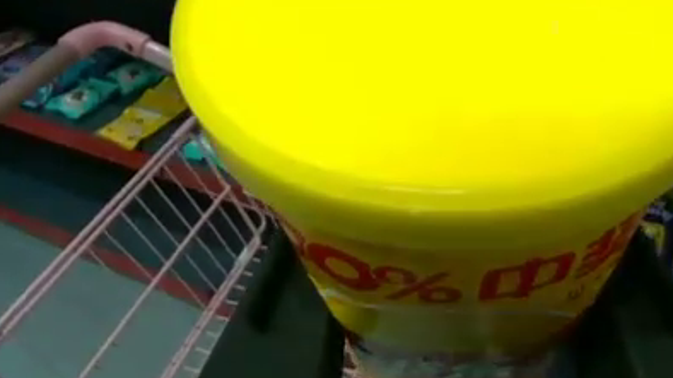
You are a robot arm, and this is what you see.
Tell which is farther away: point (14, 36) or point (368, 295). Reply in plain English.
Point (14, 36) is more distant.
How far into the scene is point (151, 14), counting from the camera? Reply in plain English.
Its depth is about 1381mm.
What's the spatial distance between point (96, 35) and point (554, 259)? Reply in plain English.
About 782mm, straight-line.
How far does the camera sit from point (380, 305)? Reply in plain English.
It's about 67mm away.
Work out how far point (79, 163) is from point (368, 295). Reply in plain English.
It comes to 1813mm.
